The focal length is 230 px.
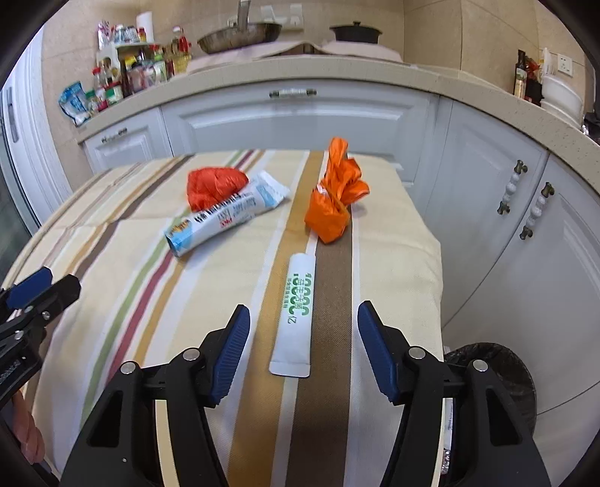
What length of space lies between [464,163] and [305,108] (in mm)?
429

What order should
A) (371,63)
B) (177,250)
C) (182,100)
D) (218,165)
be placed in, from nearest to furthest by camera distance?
(177,250), (218,165), (371,63), (182,100)

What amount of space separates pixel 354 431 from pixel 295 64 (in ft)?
2.093

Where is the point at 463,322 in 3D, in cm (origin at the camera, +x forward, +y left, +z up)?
(47.3, -41.6, -18.3)

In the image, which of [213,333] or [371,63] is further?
[371,63]

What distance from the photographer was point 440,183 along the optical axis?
0.565 meters

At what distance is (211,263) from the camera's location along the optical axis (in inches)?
7.22

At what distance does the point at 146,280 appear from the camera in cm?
17.0

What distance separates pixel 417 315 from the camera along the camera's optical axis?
5.56 inches

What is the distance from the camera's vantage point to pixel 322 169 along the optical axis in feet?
0.988

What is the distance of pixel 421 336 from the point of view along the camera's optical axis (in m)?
0.130

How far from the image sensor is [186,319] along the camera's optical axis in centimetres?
14.5

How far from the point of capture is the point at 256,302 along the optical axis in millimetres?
156

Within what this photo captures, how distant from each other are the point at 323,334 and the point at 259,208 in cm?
13.7

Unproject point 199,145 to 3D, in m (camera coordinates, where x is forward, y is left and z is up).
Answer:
(0.576, 0.305, 0.315)

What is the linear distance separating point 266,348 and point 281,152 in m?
0.317

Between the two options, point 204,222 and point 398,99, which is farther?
point 398,99

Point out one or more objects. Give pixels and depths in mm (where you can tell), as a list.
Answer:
- bin [499,378]
- flat white sachet [296,318]: 140 mm
